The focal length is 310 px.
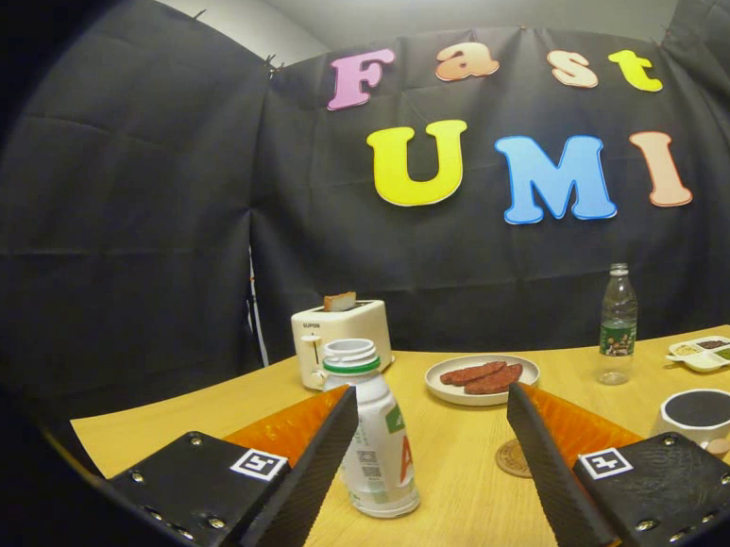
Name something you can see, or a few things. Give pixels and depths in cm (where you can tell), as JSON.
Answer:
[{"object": "cup", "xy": [701, 415]}, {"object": "coaster", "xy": [514, 460], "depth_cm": 23.4}]

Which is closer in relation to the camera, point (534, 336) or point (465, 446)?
point (465, 446)

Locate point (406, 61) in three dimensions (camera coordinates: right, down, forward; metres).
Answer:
(0.082, -0.819, 0.809)

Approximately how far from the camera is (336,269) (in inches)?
36.24

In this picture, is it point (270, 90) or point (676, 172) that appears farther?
point (270, 90)

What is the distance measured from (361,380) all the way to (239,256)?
93.2 centimetres

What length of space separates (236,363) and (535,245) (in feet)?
3.37

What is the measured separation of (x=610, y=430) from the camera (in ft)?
0.24

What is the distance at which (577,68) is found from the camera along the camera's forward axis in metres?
0.58

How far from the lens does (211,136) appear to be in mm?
851

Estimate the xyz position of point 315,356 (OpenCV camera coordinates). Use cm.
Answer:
(-8.8, 15.8, 50.5)

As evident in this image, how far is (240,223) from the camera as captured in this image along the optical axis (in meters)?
1.00

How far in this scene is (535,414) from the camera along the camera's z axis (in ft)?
0.32

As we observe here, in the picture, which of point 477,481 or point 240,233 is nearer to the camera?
point 477,481

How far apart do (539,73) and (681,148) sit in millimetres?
521

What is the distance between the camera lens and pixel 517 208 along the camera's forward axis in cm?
70.3

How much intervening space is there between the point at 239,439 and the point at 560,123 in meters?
0.96

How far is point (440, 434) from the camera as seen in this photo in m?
0.32
